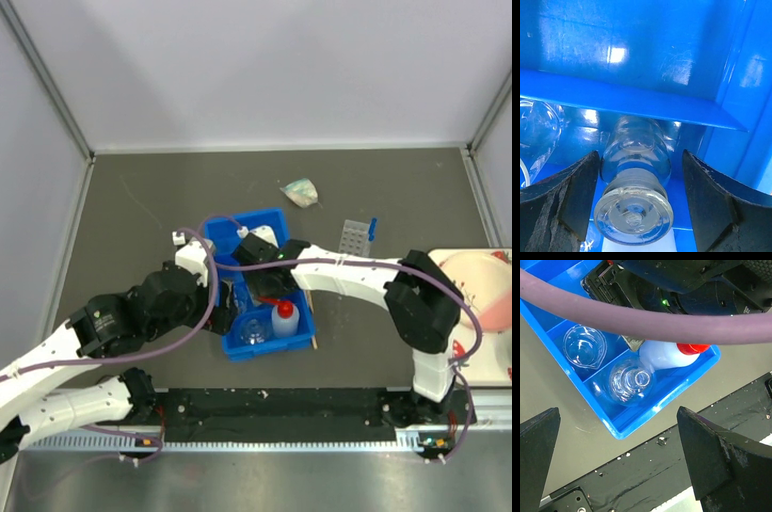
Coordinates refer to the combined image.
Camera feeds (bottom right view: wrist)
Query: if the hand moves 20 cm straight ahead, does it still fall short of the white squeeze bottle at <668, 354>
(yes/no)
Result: no
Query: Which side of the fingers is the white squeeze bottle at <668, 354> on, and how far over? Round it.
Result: right: 7 cm
